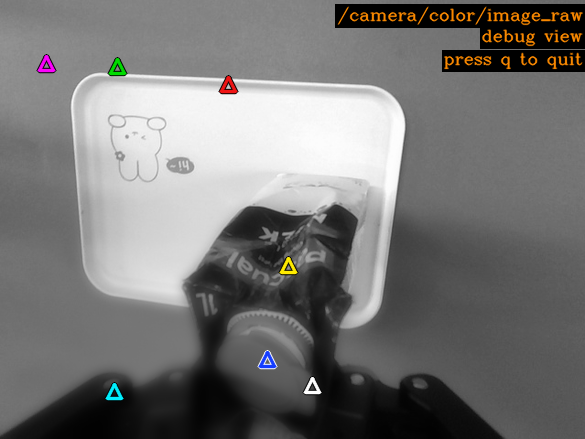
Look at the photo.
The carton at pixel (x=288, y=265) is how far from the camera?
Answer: The distance from the camera to the carton at pixel (x=288, y=265) is 13.7 cm.
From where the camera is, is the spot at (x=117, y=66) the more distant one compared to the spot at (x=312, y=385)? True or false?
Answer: true
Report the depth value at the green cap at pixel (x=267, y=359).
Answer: The green cap at pixel (x=267, y=359) sits 10.8 cm from the camera.
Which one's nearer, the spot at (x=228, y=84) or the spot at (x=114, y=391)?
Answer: Of the spot at (x=228, y=84) and the spot at (x=114, y=391), the one in front from the camera's view is the spot at (x=114, y=391).
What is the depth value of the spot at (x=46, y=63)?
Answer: The spot at (x=46, y=63) lies at roughly 34.4 cm from the camera.
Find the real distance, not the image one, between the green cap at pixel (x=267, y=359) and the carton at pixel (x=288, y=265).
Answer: The 3D distance between the green cap at pixel (x=267, y=359) and the carton at pixel (x=288, y=265) comes to 3.9 cm.
